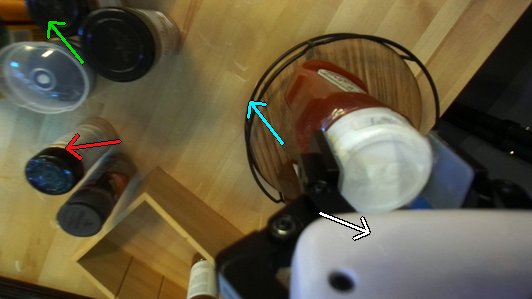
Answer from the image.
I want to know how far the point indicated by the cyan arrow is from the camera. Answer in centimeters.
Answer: 35.9
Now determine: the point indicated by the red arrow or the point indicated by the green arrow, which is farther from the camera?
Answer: point indicated by the red arrow
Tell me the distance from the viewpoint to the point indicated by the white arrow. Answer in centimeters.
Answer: 8.5
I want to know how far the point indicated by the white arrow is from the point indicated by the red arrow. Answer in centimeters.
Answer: 30.1
